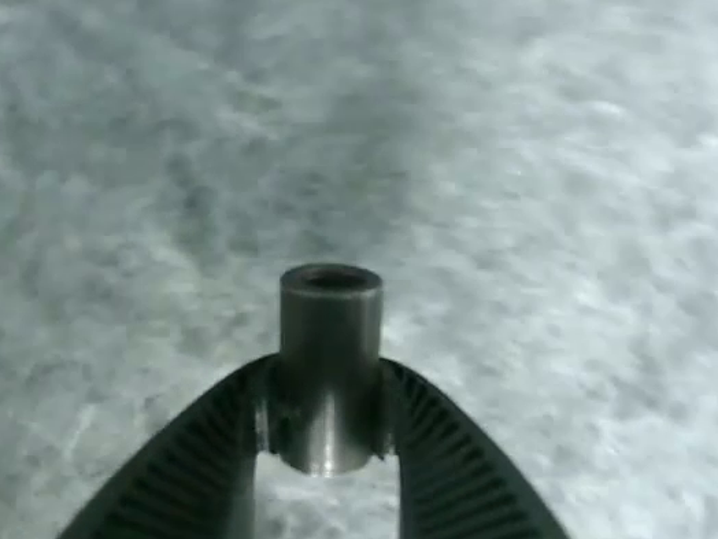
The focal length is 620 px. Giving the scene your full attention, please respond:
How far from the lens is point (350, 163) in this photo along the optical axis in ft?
0.484

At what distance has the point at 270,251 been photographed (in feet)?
0.484

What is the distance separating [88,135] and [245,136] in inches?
1.38

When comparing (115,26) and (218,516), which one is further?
(115,26)

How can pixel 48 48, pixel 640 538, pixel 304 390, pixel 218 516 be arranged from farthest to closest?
pixel 640 538, pixel 48 48, pixel 304 390, pixel 218 516

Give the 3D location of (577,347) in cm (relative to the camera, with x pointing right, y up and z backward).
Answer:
(5.6, -2.0, -15.8)

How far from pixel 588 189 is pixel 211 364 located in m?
0.102

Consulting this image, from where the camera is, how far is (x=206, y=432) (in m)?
0.101

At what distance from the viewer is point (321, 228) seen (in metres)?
0.148

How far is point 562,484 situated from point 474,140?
0.091 metres

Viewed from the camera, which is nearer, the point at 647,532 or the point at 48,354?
the point at 48,354

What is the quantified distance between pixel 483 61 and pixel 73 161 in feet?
0.323

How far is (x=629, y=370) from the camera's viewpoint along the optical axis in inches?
6.32

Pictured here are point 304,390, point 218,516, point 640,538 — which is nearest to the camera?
point 218,516

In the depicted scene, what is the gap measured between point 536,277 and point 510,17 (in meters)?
0.064

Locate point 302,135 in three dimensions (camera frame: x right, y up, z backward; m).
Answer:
(-0.013, 0.032, -0.146)

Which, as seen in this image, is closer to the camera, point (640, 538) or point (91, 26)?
point (91, 26)

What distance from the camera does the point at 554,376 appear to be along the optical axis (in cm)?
15.8

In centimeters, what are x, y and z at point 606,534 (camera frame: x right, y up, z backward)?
(6.5, -7.0, -16.4)

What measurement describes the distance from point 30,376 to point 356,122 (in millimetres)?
97

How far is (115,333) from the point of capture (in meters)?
0.146

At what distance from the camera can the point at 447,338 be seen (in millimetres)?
154

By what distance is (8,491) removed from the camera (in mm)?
148
